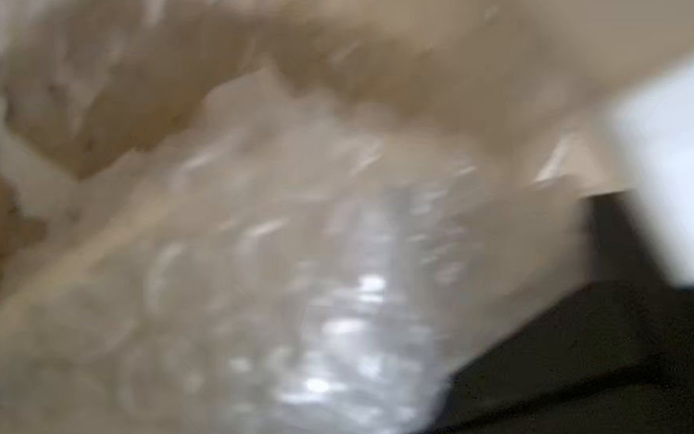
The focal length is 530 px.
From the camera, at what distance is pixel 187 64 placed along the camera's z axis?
8.3cm

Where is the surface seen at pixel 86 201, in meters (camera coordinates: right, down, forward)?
(-0.039, -0.002, 0.079)

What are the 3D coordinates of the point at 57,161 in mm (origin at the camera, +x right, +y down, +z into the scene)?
(-42, -8, 74)

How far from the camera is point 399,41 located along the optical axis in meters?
0.114

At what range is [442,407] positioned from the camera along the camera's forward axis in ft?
0.372

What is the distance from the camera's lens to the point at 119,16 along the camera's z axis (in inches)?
2.88

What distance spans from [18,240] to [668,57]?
8.1 cm

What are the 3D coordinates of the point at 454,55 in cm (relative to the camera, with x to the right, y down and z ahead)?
(2.6, -3.7, 12.9)

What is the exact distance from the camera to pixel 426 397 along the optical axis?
0.364 feet

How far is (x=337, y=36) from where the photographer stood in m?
0.102

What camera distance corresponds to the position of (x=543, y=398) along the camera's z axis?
0.107 metres

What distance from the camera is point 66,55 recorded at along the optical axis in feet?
0.231

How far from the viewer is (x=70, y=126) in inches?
2.91
